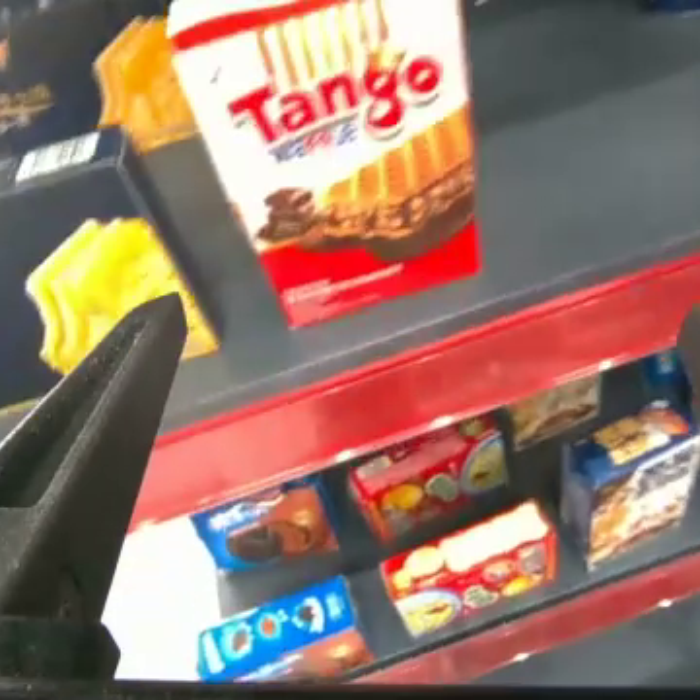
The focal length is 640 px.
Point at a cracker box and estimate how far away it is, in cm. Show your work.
Location: (487, 562)
Edges: (394, 601), (556, 535)
Apparent span = sqrt((556 - 394)^2 + (601 - 535)^2) = 175 px
Actual span: about 15.0 cm
Distance from the camera = focal length * actual span / apparent span = 640 * 15.0 / 175 = 54.9 cm
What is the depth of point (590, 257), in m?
0.299
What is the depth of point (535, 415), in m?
0.670
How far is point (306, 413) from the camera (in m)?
0.285
